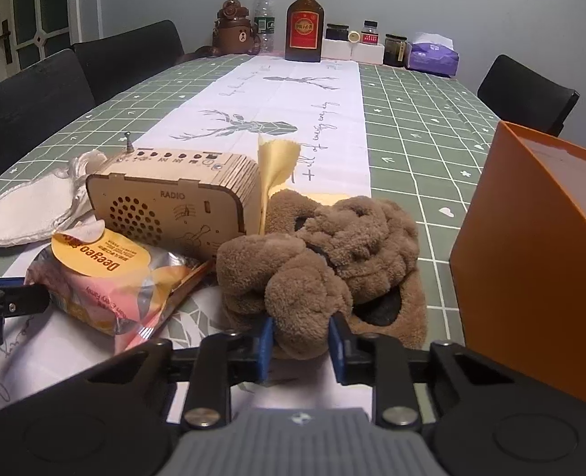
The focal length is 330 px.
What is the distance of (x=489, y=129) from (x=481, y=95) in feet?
1.183

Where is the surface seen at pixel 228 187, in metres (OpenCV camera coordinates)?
(-0.034, -0.027, 0.177)

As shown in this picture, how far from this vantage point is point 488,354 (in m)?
0.154

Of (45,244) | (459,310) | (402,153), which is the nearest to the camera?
(459,310)

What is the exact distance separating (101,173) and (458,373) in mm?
213

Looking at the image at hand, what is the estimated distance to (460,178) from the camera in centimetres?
35.1

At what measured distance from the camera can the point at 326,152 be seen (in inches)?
14.87

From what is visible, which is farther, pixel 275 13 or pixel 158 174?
pixel 275 13

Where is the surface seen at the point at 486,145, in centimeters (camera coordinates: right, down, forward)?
(29.0, -13.9, 43.5)

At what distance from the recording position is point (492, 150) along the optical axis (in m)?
0.183

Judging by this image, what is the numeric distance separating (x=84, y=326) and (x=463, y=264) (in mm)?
259

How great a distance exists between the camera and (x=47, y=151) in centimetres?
38.6

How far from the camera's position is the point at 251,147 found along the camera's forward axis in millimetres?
378

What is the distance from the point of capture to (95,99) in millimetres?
541

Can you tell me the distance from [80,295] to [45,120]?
0.469 metres

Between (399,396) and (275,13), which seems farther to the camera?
(275,13)

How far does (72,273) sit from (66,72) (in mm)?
546

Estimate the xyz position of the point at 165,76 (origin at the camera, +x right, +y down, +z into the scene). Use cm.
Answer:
(-29.8, -37.6, 68.2)

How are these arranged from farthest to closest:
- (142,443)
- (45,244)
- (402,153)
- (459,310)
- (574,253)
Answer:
(402,153)
(45,244)
(459,310)
(574,253)
(142,443)

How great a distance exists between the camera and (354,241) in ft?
0.584

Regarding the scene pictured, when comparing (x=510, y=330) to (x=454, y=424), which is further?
(x=510, y=330)

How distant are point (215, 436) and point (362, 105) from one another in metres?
0.558

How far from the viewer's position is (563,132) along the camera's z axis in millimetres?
924
